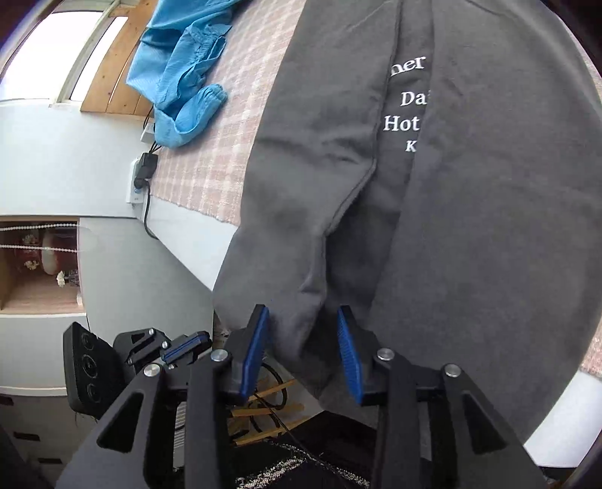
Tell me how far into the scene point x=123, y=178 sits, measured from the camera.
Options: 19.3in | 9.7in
19.3in

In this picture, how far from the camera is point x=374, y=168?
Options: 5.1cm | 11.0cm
11.0cm

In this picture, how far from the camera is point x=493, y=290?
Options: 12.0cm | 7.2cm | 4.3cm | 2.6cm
7.2cm

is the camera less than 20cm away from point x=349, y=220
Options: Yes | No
Yes

